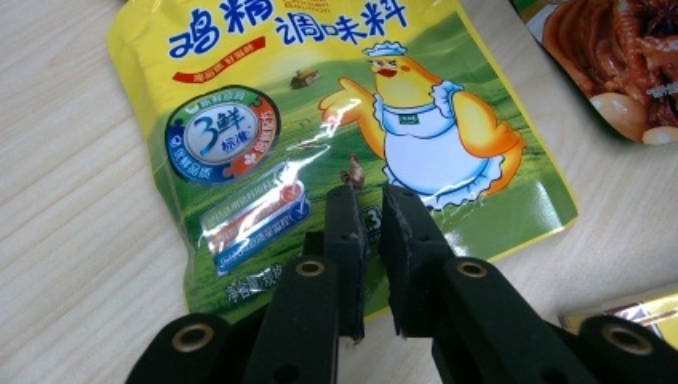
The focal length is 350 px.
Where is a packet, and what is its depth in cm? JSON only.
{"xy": [299, 96], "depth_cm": 12.5}
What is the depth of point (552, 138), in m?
0.145
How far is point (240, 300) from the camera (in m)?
0.104
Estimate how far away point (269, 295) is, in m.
0.104
